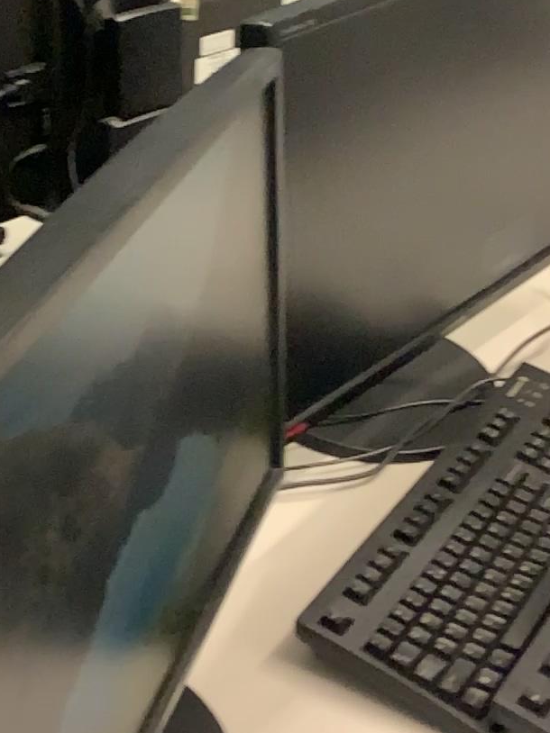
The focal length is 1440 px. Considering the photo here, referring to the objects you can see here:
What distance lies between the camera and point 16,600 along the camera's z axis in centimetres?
71

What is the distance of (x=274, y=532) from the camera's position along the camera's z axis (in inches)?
47.6

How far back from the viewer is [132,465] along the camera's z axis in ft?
2.75

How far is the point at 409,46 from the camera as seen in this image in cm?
118

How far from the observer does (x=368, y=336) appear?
4.13 feet

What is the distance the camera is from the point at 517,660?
1.07m

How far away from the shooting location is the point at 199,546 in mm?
996

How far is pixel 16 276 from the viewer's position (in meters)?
0.65
